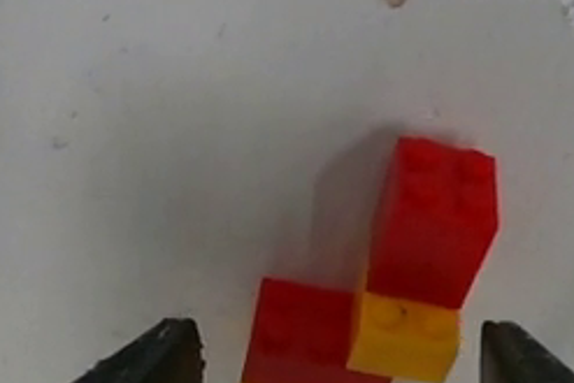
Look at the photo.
Q1. If I nudge the red lego @ [303, 321] away from the orange-yellow brick @ [400, 337], which way does it travel in the photo, left or right?
A1. left

Q2. Is the red lego @ [303, 321]'s pixel column index in the image higher than the orange-yellow brick @ [400, 337]'s?
A2. no

